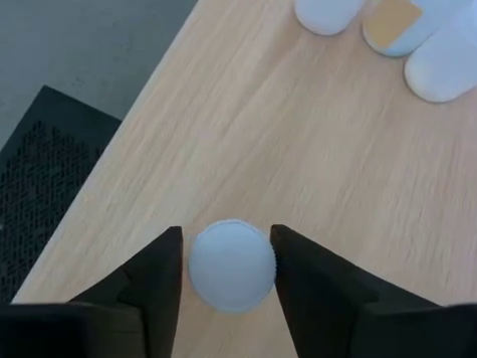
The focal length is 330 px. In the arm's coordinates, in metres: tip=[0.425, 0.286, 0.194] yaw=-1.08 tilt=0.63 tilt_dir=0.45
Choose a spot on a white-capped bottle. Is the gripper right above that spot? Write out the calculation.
White-capped bottle: pixel (232, 263)
Where the gripper would land: (226, 241)
Offset right in the picture ≈ -0.001 m
Offset up in the picture ≈ -0.008 m
Picture right, in the arm's axes = (cos(yaw), sin(yaw)) = (cos(-1.08), sin(-1.08)) = (0.471, -0.882)
Picture up, in the arm's axes = (-sin(yaw), cos(yaw)) = (0.882, 0.471)
Move = offset right × picture right + offset up × picture up = -0.001 × (0.471, -0.882) + (-0.008) × (0.882, 0.471) = (-0.008, -0.003) m
Goal = tip + move = (0.425, 0.286) + (-0.008, -0.003) = (0.417, 0.283) m
Length of the move = √((-0.008)² + (-0.003)²) = 0.009 m
Lined up (within 0.02 m)? 0.009 < 0.02, so yes
